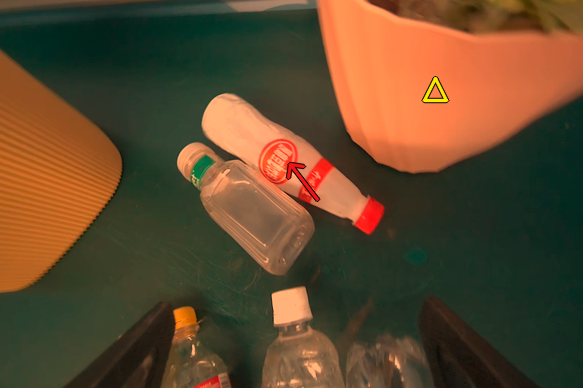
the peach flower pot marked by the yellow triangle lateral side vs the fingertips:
Right
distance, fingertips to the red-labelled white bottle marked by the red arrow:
157 millimetres
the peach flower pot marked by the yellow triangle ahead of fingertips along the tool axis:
75 millimetres
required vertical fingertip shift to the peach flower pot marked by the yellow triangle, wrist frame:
Up 61 millimetres
